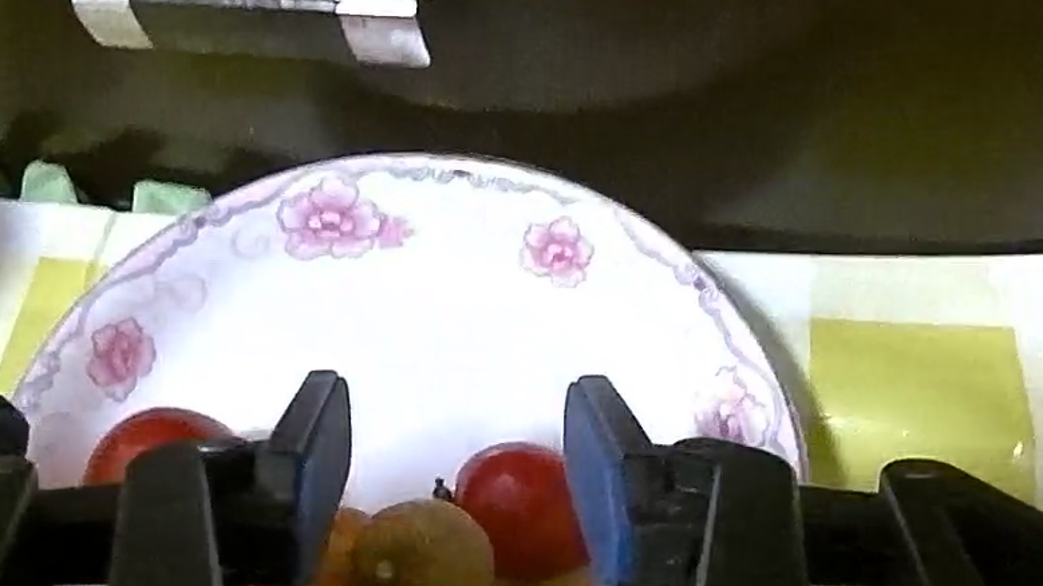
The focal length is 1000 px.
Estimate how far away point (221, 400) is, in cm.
24.9
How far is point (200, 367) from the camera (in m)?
0.252
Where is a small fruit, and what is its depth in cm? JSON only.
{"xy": [419, 557], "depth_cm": 17.8}
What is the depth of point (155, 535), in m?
0.079
